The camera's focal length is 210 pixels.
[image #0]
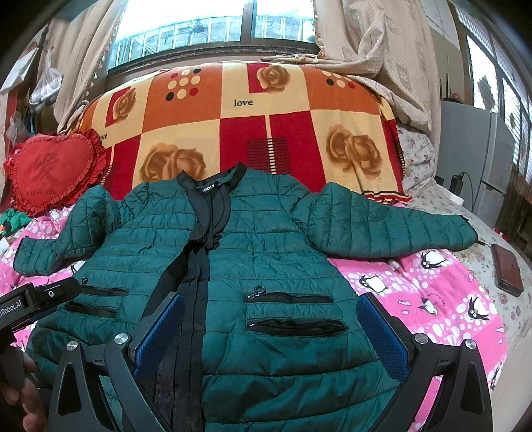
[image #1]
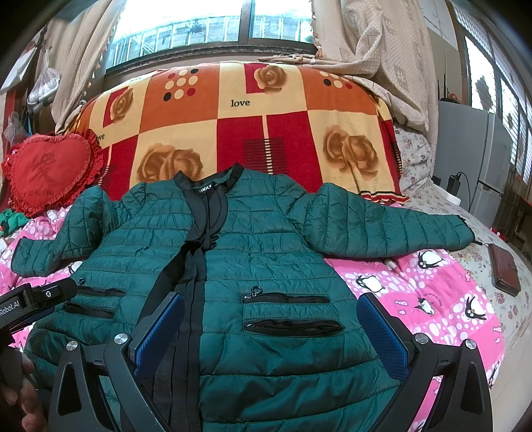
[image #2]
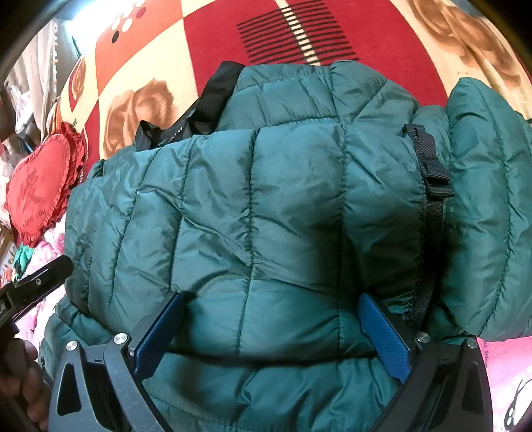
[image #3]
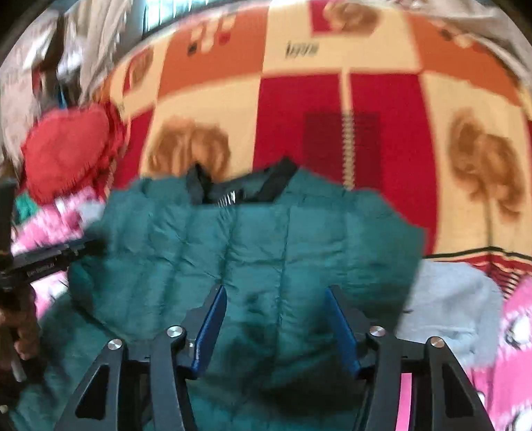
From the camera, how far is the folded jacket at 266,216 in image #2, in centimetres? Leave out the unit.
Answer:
10.6
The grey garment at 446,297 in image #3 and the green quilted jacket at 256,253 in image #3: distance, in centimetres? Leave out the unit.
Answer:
24.9
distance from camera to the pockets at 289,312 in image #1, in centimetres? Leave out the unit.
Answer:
23.3
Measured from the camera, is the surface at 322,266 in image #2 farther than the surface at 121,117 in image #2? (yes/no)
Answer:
No
